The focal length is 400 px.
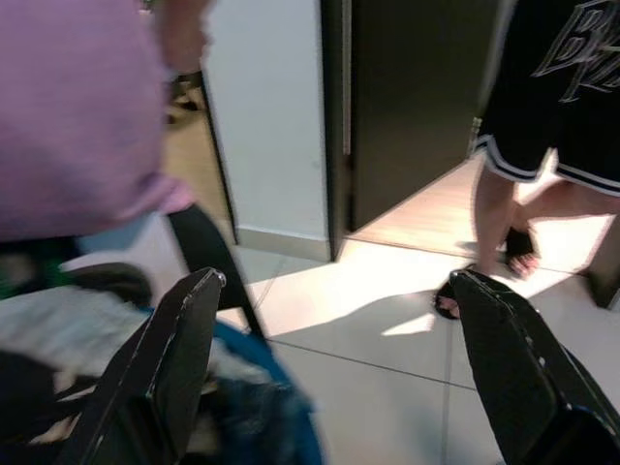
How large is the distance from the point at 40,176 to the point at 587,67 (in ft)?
2.594

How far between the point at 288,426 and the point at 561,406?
0.192 meters

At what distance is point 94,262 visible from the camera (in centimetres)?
35.1

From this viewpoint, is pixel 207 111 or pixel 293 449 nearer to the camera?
pixel 293 449

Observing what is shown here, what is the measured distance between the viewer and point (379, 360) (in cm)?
100.1

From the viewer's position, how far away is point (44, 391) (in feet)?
0.824

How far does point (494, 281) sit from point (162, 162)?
359 mm

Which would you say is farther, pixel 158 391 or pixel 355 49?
pixel 355 49

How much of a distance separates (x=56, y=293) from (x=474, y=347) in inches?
11.93

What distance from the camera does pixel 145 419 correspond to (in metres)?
0.067

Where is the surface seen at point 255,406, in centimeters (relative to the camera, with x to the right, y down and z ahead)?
(-3.5, 10.5, 23.5)

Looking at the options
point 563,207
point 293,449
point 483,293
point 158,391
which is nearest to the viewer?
point 158,391

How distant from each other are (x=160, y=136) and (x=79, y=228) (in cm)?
10.7

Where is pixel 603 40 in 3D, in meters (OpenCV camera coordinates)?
(0.462, -0.302, 0.641)

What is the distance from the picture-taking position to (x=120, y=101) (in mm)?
304

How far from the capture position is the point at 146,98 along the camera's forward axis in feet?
1.069

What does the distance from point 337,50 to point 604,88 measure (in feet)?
1.757

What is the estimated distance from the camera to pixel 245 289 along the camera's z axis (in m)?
0.462

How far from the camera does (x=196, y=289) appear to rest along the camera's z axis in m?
0.091

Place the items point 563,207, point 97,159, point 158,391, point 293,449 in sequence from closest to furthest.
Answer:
point 158,391 < point 293,449 < point 97,159 < point 563,207

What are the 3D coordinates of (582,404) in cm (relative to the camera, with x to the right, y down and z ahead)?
(4.3, 2.8, 6.3)

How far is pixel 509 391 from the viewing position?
0.080 m

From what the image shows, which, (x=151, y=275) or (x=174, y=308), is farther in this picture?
(x=151, y=275)
